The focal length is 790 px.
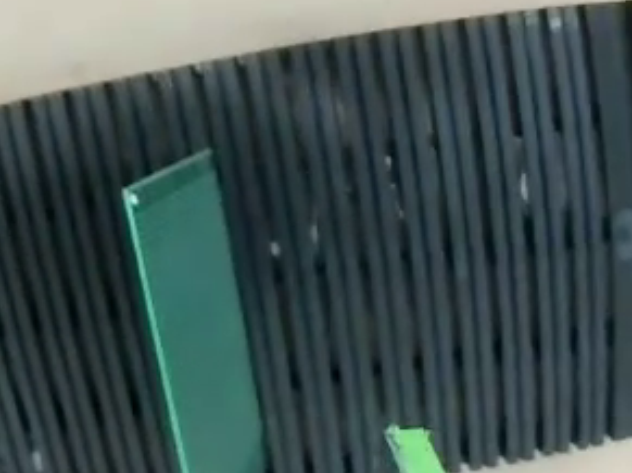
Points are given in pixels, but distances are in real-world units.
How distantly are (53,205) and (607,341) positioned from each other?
0.225 metres

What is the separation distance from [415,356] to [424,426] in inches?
1.17

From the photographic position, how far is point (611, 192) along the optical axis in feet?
0.943

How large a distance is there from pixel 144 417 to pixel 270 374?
0.178 feet

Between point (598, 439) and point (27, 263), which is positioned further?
point (598, 439)

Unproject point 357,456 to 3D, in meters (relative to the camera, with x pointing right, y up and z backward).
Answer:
(0.018, -0.089, -0.310)

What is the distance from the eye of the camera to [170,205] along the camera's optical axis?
0.234 meters

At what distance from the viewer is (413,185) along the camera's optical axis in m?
0.285

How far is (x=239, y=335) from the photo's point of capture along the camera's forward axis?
0.950 feet

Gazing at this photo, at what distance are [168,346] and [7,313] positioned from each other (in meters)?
0.102

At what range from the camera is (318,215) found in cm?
28.6

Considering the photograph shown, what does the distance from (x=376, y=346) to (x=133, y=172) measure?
0.372 feet

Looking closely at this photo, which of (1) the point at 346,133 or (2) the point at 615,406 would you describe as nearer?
(1) the point at 346,133

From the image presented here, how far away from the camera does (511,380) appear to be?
0.304 meters

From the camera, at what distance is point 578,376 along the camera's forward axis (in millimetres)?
306

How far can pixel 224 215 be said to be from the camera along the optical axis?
281 mm

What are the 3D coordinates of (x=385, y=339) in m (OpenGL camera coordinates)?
(0.027, -0.039, -0.298)

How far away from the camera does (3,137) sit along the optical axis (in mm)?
274

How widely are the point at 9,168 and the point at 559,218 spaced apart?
8.18 inches

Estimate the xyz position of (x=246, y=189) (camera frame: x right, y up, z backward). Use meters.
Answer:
(-0.025, 0.017, -0.283)

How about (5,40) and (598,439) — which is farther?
(598,439)
